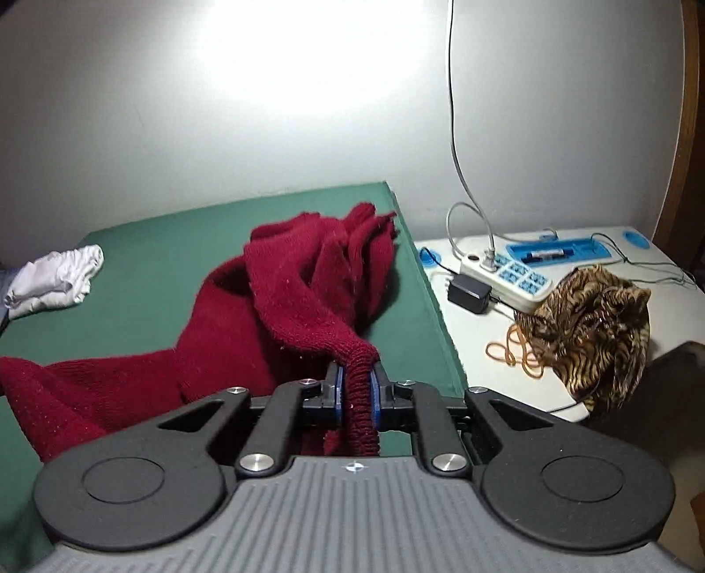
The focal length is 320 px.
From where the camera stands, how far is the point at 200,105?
0.533 meters

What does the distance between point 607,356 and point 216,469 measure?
1.567 ft

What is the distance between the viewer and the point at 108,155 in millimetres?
562

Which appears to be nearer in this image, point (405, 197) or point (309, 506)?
point (309, 506)

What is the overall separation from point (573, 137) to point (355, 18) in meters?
0.546

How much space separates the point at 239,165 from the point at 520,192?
0.623 m

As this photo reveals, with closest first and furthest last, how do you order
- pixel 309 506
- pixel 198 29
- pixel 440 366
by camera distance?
pixel 309 506 < pixel 440 366 < pixel 198 29

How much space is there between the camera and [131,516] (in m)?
0.035

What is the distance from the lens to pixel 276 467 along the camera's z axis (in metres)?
0.056

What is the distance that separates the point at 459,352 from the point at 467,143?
0.430 metres

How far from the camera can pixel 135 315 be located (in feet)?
1.237

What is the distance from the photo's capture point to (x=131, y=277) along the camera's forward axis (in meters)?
0.458

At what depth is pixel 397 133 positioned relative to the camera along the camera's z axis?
1.944 ft

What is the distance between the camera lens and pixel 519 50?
47.0 centimetres

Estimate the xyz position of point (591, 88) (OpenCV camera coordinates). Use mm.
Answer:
(559, -461, 497)

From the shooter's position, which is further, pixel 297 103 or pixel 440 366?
pixel 297 103

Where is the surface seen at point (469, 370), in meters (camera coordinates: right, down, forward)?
(0.164, 0.114, 0.422)

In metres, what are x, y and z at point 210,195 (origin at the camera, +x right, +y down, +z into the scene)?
(-0.304, -0.200, 0.647)

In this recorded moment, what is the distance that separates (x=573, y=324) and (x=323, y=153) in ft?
1.759

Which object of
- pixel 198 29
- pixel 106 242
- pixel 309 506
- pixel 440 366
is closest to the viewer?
pixel 309 506

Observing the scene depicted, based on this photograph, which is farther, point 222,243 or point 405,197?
point 405,197

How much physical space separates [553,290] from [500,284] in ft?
0.307

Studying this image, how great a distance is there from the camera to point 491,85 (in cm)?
52.5
